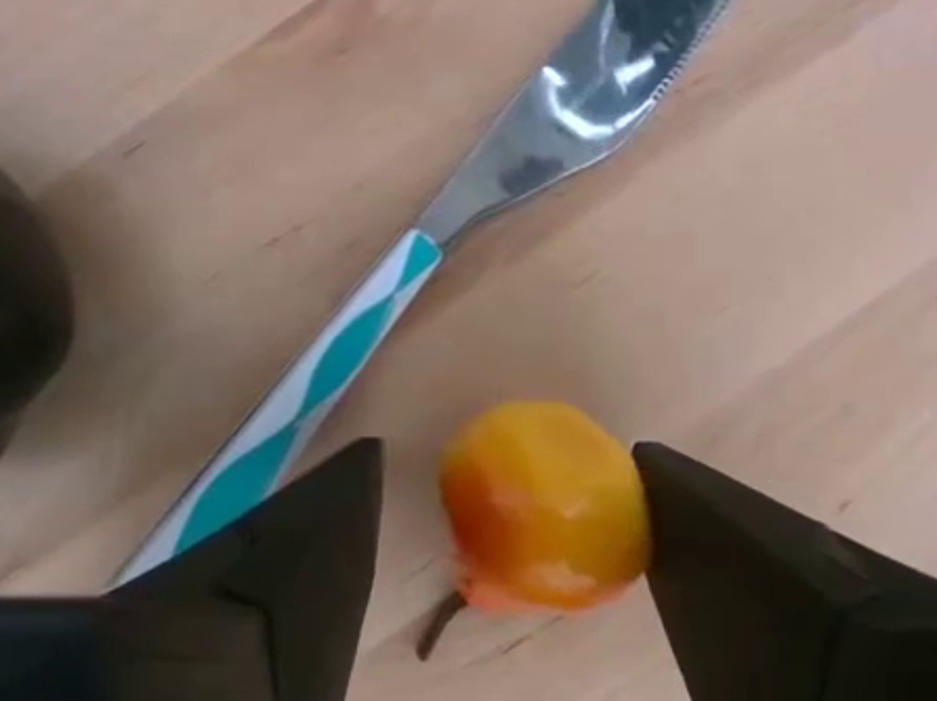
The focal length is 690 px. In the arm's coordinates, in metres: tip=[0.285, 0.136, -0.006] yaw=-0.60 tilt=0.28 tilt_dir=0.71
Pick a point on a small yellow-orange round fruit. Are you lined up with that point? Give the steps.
Small yellow-orange round fruit: pixel (545, 504)
Where the gripper would land: (525, 467)
Error right in the picture ≈ -0.001 m
Error up in the picture ≈ 0.000 m
Picture right, in the arm's axes = (cos(yaw), sin(yaw)) = (cos(-0.60), sin(-0.60)) = (0.825, -0.565)
Picture up, in the arm's axes = (-sin(yaw), cos(yaw)) = (0.565, 0.825)
Move = error right × picture right + error up × picture up = -0.001 × (0.825, -0.565) + 0.000 × (0.565, 0.825) = (-0.001, 0.001) m
New position = tip + move = (0.285, 0.136) + (-0.001, 0.001) = (0.284, 0.137) m
Distance to move = √((-0.001)² + 0.001²) = 0.001 m
Lined up (within 0.02 m)? 0.001 < 0.02, so yes
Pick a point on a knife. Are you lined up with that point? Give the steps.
Knife: pixel (423, 263)
Where the gripper would land: (525, 467)
Error right in the picture ≈ -0.017 m
Error up in the picture ≈ 0.032 m
Picture right, in the arm's axes = (cos(yaw), sin(yaw)) = (cos(-0.60), sin(-0.60)) = (0.825, -0.565)
Picture up, in the arm's axes = (-sin(yaw), cos(yaw)) = (0.565, 0.825)
Move = error right × picture right + error up × picture up = -0.017 × (0.825, -0.565) + 0.032 × (0.565, 0.825) = (0.004, 0.036) m
New position = tip + move = (0.285, 0.136) + (0.004, 0.036) = (0.289, 0.172) m
Distance to move = √(0.004² + 0.036²) = 0.036 m
Lined up (within 0.02 m)? 0.036 ≥ 0.02, so no
